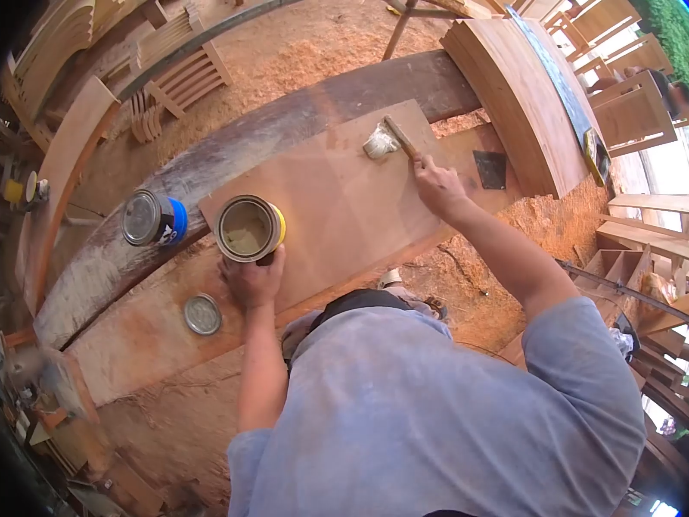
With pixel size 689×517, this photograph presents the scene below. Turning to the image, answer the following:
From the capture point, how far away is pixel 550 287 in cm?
26.4

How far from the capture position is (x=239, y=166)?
0.50 meters

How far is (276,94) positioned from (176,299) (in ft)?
4.07

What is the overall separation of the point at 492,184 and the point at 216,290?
0.68m

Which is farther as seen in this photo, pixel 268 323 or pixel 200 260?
pixel 200 260

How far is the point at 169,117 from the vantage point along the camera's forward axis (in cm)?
115.0

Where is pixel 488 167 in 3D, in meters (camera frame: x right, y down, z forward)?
(0.354, -0.226, 0.554)

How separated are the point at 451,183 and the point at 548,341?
337 millimetres

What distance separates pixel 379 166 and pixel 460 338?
1.26 meters

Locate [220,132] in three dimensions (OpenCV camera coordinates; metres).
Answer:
(-0.277, -0.274, 0.489)

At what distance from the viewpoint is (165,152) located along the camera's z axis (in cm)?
119.4

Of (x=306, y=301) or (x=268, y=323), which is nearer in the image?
(x=268, y=323)

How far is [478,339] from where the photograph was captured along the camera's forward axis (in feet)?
4.55

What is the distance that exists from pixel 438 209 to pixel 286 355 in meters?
0.46

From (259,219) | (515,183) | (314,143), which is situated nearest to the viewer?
(259,219)

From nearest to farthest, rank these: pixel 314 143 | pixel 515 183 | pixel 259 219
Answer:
1. pixel 259 219
2. pixel 314 143
3. pixel 515 183

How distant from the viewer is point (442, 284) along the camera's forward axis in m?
1.37

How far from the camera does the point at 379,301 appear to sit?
0.55 metres

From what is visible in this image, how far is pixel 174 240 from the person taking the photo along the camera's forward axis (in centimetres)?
46.1

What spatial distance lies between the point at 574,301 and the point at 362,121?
505 mm

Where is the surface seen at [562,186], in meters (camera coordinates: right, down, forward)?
(0.511, -0.169, 0.448)

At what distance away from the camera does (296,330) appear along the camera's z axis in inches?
26.76

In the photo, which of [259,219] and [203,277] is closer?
[259,219]
